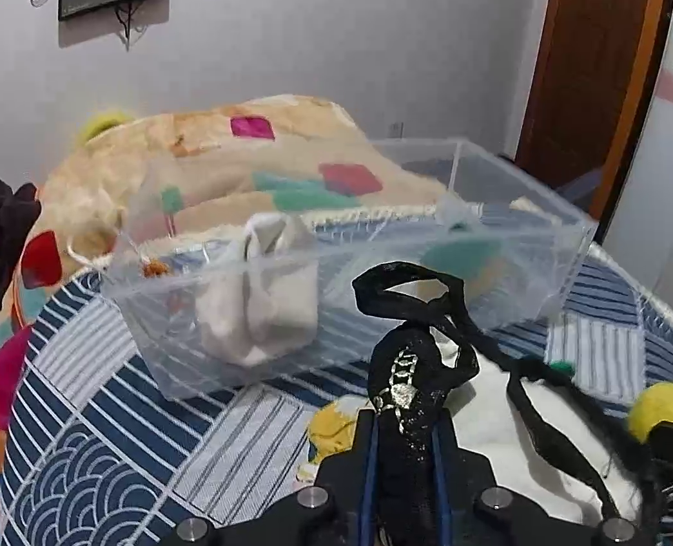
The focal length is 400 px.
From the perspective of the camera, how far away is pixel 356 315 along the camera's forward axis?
18.7 centimetres

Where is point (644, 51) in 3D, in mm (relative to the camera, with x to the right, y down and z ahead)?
(883, -738, 799)

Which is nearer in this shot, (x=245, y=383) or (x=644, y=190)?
(x=245, y=383)

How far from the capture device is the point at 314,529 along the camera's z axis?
68 mm

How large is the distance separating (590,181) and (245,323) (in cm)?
181.8

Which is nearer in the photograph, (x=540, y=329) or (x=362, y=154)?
(x=540, y=329)

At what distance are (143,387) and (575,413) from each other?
201 mm

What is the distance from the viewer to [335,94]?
160.4cm

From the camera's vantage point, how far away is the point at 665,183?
36.12 inches

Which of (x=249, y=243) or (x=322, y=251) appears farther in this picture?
(x=249, y=243)

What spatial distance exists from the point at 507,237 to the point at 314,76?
156.3cm

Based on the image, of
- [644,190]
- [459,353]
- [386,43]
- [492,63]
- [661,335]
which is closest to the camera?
[459,353]

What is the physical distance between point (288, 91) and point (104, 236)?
119.0 cm

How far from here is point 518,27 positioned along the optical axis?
1.737 m

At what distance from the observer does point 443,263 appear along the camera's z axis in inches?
7.10

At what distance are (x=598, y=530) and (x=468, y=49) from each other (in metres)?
2.142

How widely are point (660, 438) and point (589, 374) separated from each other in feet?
0.267

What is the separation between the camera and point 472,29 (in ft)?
5.433

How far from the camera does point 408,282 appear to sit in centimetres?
15.6

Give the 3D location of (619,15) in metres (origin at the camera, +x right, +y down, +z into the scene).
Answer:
(1.251, -1.329, 1.241)

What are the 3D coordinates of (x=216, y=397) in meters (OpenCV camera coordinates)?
(-0.062, 0.060, 0.187)

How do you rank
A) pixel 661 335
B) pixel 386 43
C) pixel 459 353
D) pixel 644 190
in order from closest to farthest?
pixel 459 353 → pixel 661 335 → pixel 644 190 → pixel 386 43

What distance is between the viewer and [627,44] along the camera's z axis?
4.168ft
